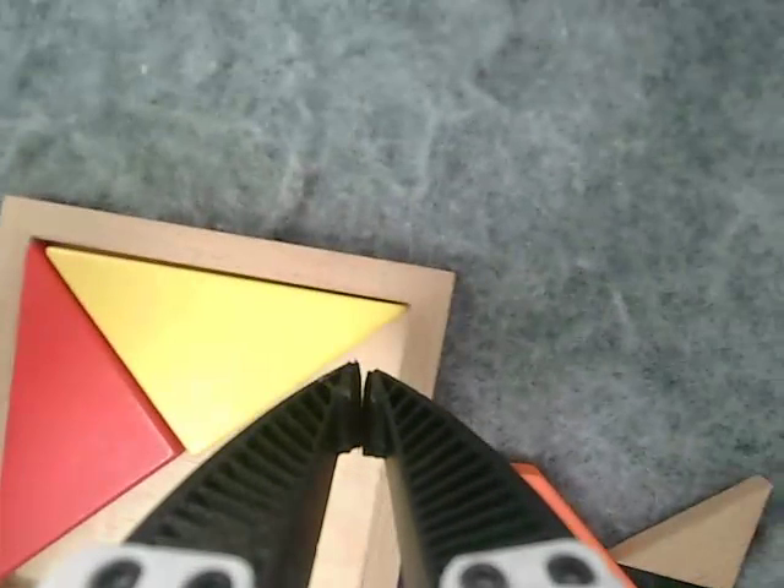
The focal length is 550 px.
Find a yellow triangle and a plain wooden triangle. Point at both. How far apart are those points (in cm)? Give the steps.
Yellow triangle: at (216, 346), depth ≈ 15.3 cm
Plain wooden triangle: at (698, 545), depth ≈ 15.7 cm
Gap in the image plane ≈ 14.6 cm
Depth gap = 15.7 − 15.3 = 0.4 cm
Distance = √(gap in the image plane² + depth gap²) = √(14.6² + 0.4²) = 14.6 cm
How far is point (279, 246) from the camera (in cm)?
14.8
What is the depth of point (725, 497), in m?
0.160
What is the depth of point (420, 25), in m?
0.147
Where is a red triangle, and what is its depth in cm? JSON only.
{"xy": [86, 434], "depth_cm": 15.4}
